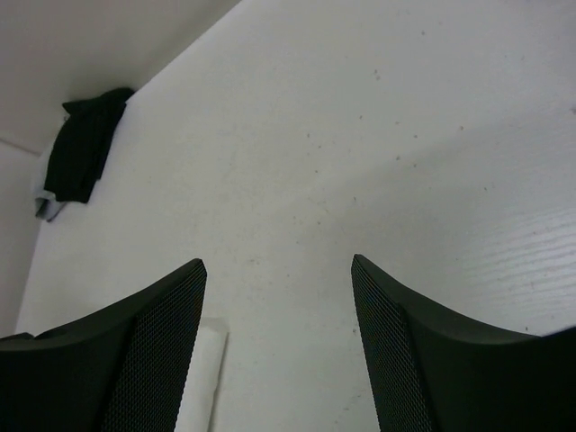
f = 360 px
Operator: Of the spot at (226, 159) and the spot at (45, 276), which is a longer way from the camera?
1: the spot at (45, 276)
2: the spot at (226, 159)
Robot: 1
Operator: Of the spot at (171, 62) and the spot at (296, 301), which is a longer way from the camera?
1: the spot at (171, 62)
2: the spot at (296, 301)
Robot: 1
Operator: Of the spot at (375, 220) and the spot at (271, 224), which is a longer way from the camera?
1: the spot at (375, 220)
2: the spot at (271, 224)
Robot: 2
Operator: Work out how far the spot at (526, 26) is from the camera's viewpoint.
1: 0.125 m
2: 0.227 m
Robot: 2
